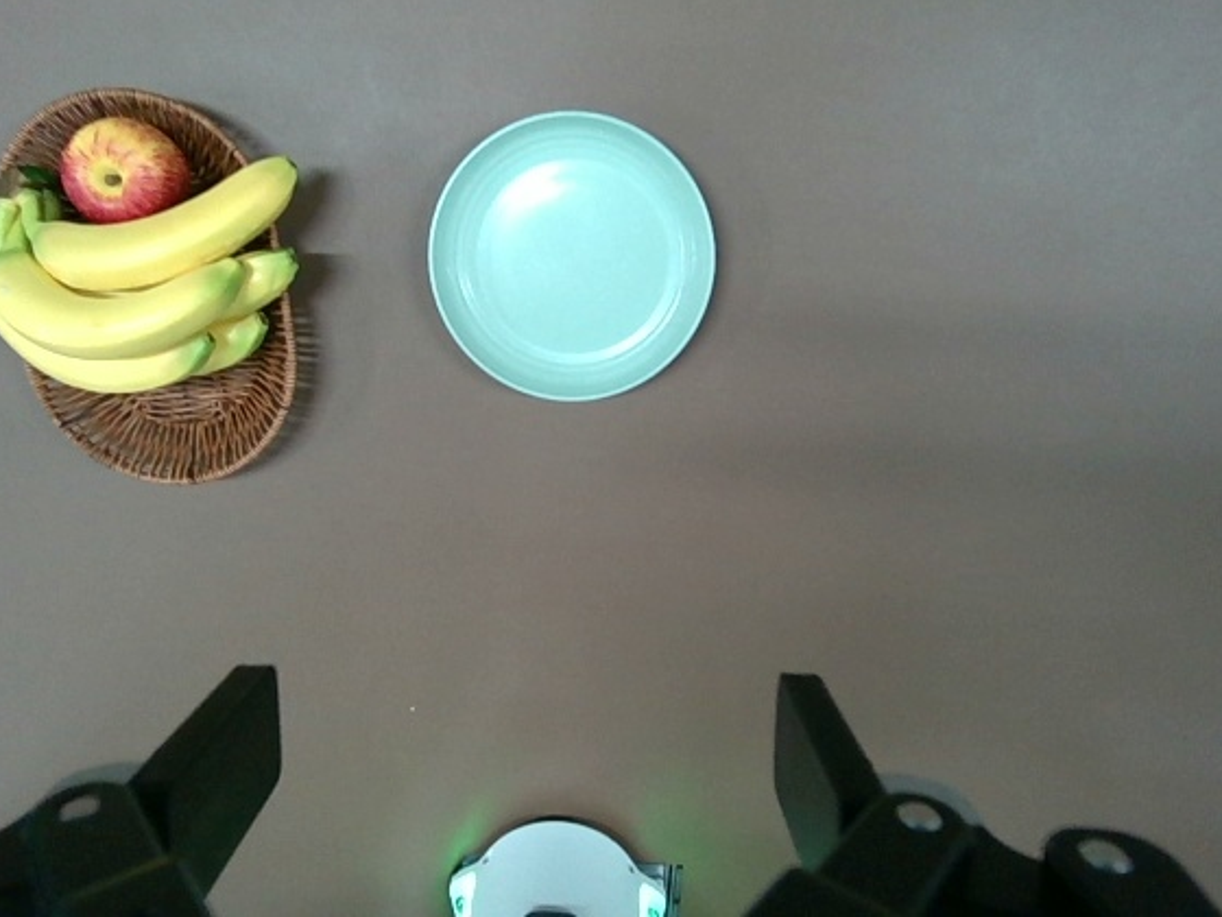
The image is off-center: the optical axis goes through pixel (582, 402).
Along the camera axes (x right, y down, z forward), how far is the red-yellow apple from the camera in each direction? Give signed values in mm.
(-291, -149, 532)
